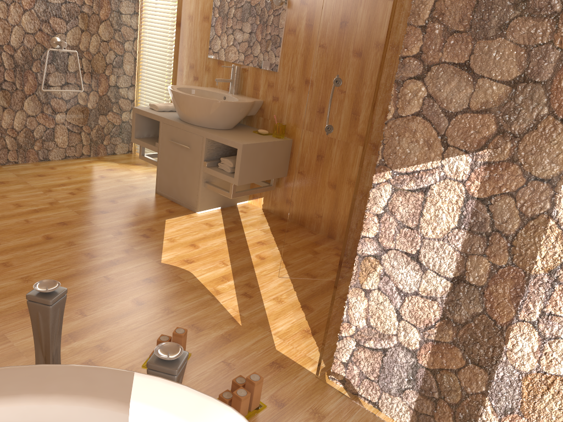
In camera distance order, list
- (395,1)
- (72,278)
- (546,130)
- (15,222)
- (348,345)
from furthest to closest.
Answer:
(15,222), (72,278), (348,345), (395,1), (546,130)

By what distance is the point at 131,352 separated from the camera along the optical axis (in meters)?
1.87

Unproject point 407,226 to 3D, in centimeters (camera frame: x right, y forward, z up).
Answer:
(40, 154, -5)

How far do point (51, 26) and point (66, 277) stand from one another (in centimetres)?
222

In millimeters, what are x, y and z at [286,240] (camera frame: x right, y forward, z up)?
(24, 2507, -154)

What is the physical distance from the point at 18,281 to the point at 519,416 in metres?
2.08

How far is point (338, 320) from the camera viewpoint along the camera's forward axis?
5.83ft

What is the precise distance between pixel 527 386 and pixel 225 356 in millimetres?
1075

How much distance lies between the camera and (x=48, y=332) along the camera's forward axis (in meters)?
1.37

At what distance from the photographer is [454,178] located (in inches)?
55.8

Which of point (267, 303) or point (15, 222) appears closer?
point (267, 303)

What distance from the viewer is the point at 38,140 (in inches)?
149

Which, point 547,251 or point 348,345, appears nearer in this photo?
point 547,251

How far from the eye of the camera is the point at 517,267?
135cm

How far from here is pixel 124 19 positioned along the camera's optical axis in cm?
402

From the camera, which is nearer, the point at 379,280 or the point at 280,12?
the point at 379,280

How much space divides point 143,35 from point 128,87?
46 cm

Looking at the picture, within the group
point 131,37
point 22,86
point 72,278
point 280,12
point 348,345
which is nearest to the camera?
point 348,345

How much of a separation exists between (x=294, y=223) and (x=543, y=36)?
58.3 inches

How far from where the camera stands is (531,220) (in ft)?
4.29

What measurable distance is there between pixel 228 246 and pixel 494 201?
1817mm

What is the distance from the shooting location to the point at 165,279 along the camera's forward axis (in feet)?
7.97

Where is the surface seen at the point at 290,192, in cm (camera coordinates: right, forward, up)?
(6, 343, 13)
